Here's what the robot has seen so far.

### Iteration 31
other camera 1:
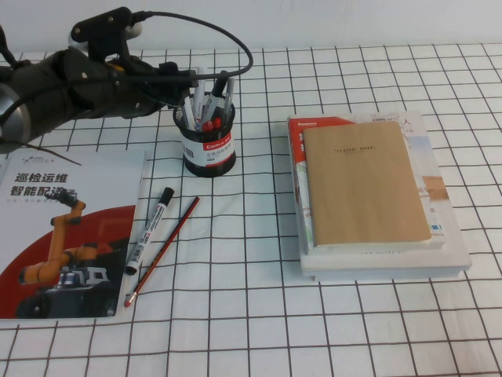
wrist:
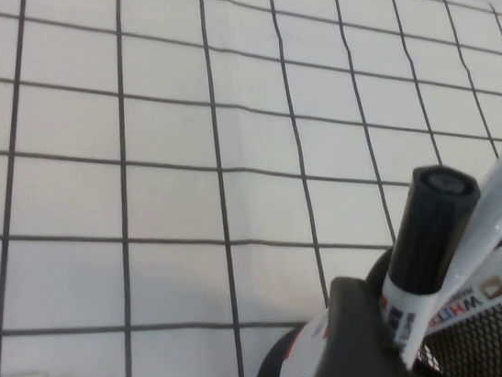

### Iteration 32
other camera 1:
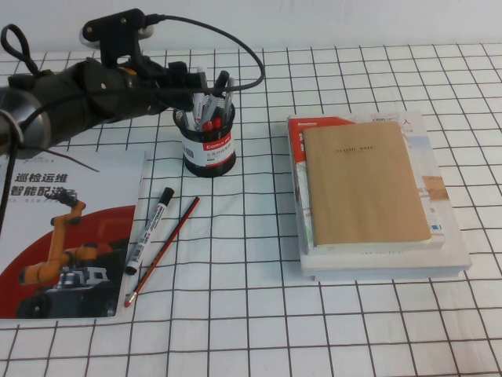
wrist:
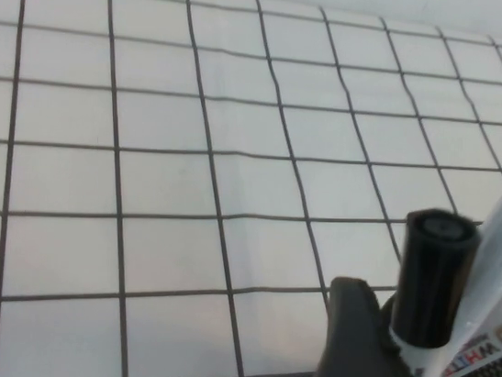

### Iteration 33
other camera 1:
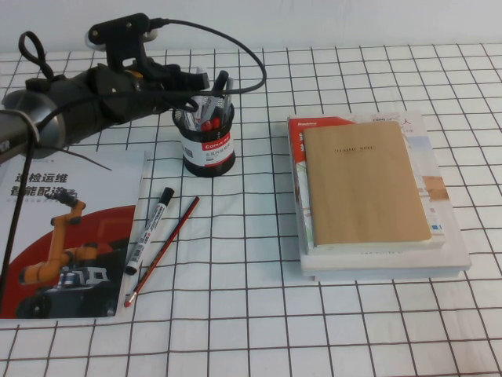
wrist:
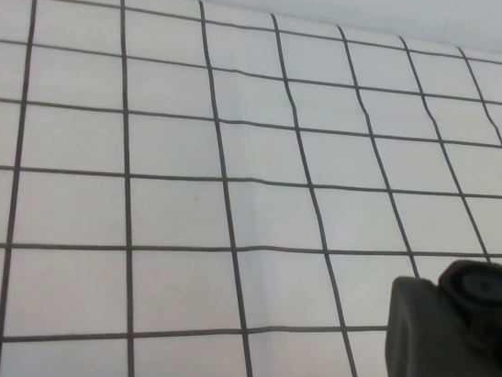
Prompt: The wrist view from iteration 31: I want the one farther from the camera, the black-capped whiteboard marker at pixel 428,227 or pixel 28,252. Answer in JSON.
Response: {"answer": "pixel 28,252"}

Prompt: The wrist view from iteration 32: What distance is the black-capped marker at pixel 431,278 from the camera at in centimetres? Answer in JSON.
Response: {"answer_cm": 12.2}

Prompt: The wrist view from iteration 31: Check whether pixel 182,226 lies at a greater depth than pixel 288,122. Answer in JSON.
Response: {"answer": false}

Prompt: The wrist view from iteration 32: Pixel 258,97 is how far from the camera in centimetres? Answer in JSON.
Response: {"answer_cm": 32.9}

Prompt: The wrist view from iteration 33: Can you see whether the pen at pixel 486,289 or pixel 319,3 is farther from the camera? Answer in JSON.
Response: {"answer": "pixel 319,3"}

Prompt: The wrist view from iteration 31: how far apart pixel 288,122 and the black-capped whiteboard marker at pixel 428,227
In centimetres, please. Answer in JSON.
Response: {"answer_cm": 18.6}

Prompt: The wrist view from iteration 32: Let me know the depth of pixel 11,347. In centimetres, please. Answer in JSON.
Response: {"answer_cm": 21.1}

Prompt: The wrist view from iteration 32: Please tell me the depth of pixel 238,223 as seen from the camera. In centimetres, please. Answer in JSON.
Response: {"answer_cm": 27.3}

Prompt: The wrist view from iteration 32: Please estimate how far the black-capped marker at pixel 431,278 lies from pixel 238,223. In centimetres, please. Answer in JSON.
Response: {"answer_cm": 15.8}

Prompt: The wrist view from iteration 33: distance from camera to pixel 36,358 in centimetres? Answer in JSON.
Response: {"answer_cm": 20.7}

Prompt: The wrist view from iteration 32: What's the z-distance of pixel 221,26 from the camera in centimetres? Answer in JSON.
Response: {"answer_cm": 35.6}

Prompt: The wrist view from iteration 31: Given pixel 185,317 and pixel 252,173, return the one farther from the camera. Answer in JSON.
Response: {"answer": "pixel 252,173"}

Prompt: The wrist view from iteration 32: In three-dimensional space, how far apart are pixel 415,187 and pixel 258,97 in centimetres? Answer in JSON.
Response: {"answer_cm": 10.6}

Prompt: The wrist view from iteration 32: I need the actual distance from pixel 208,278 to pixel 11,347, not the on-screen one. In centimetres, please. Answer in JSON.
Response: {"answer_cm": 8.4}

